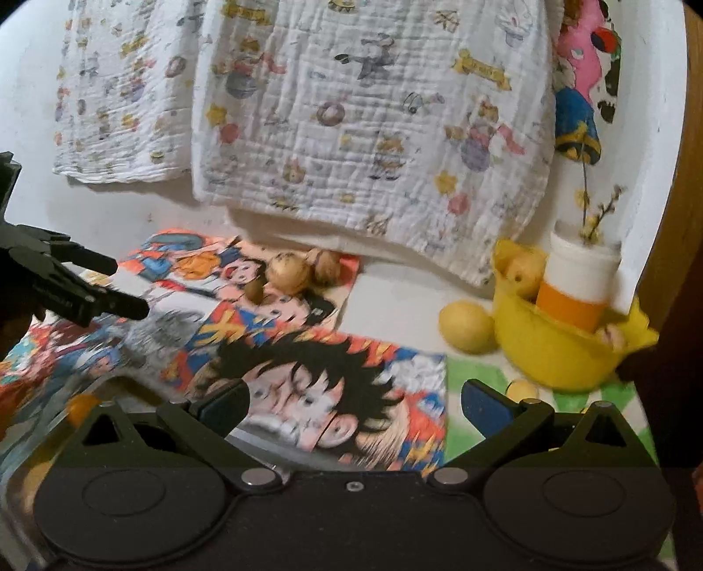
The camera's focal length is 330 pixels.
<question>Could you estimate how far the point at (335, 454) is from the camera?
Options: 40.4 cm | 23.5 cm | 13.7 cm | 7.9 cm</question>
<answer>23.5 cm</answer>
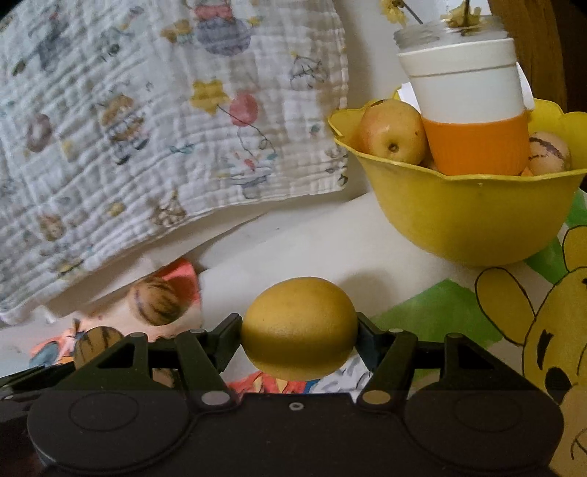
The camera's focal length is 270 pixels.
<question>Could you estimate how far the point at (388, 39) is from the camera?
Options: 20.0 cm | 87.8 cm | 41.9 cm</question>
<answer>20.0 cm</answer>
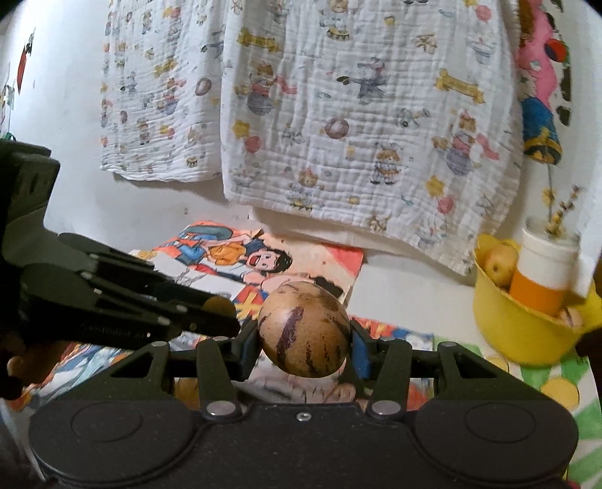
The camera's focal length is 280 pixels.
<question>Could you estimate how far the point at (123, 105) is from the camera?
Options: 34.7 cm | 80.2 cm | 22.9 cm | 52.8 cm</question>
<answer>52.8 cm</answer>
